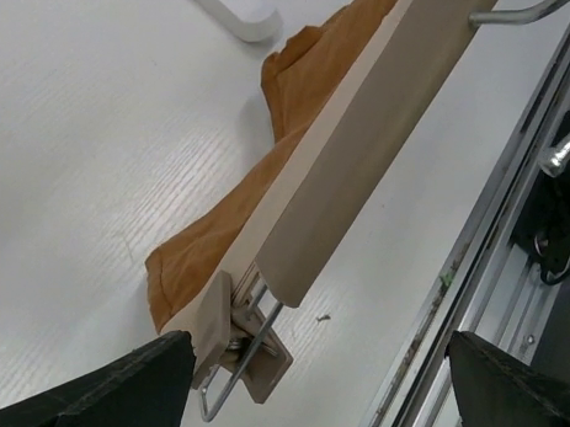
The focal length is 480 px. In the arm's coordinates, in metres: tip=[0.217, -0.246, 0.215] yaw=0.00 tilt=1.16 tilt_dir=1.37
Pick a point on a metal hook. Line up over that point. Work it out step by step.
Metal hook: pixel (477, 16)
Spot straight below the gripper: (210, 370)
Gap right in the picture ≈ 0.023 m
Gap up in the picture ≈ 0.081 m
Picture right, in the arm's axes = (cos(yaw), sin(yaw)) = (cos(0.00), sin(0.00)) = (1.000, 0.000)
Picture up, in the arm's axes = (-sin(yaw), cos(yaw)) = (0.000, 1.000)
Move = gap right × picture right + gap up × picture up = 0.023 × (1.000, 0.000) + 0.081 × (0.000, 1.000) = (0.023, 0.081) m
New position = tip + move = (0.217, -0.246) + (0.023, 0.081) = (0.240, -0.165) m
Distance to move = √(0.023² + 0.081²) = 0.084 m
Lined up before moving (within 0.02 m)? 0.084 ≥ 0.02, so no
